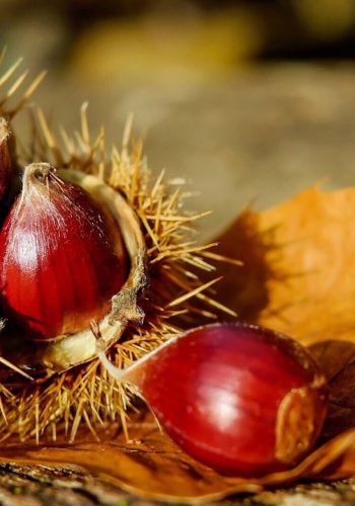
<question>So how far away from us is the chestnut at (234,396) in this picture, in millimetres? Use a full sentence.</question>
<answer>Relative to the camera, the chestnut at (234,396) sits at a depth of 171 millimetres.</answer>
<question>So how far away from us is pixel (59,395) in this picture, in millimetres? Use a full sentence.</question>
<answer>Relative to the camera, pixel (59,395) sits at a depth of 197 millimetres.</answer>
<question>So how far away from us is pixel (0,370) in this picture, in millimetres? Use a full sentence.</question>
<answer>Relative to the camera, pixel (0,370) sits at a depth of 194 millimetres.</answer>
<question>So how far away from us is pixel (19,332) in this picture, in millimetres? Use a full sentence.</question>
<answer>Relative to the camera, pixel (19,332) sits at a depth of 198 millimetres.</answer>
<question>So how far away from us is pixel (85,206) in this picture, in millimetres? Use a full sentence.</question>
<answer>Relative to the camera, pixel (85,206) sits at a depth of 197 millimetres.</answer>
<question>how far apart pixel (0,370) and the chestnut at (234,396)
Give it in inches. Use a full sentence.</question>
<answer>Pixel (0,370) and the chestnut at (234,396) are 1.8 inches apart.</answer>
